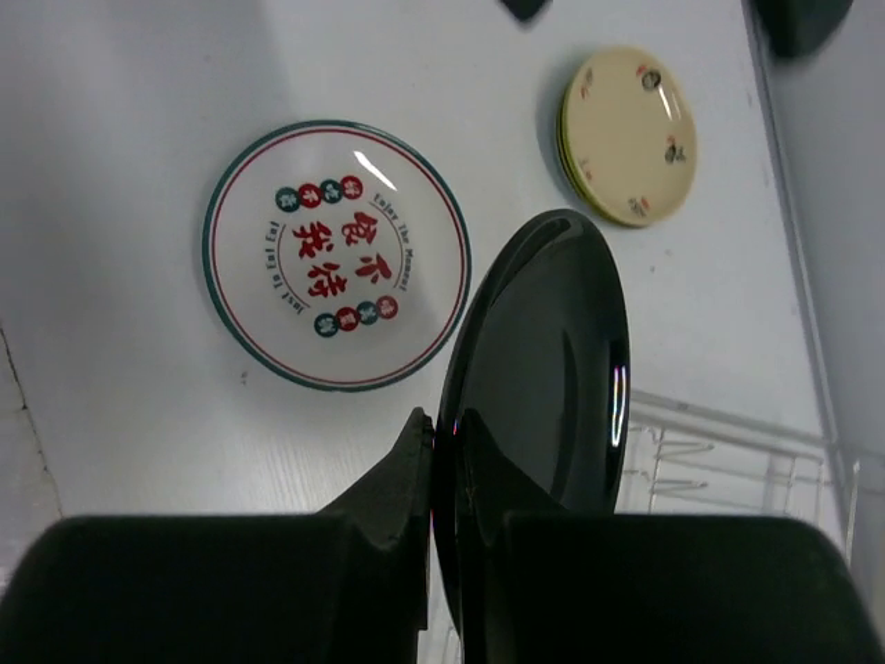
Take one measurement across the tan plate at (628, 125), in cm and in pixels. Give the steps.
Actual size ≈ 14.5 cm
Opposite edges: (589, 59), (667, 215)
Size in the image = √((667 - 589)² + (215 - 59)²) = 174 px
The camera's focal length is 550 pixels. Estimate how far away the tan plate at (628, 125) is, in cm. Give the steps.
Depth = focal length × actual size / size in the image = 550 × 14.5 / 174 = 45.8 cm
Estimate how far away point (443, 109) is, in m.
0.410
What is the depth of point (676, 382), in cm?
50.9
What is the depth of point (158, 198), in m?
0.325
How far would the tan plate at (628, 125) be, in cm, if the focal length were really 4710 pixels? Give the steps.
Depth = focal length × actual size / size in the image = 4710 × 14.5 / 174 = 392.5 cm
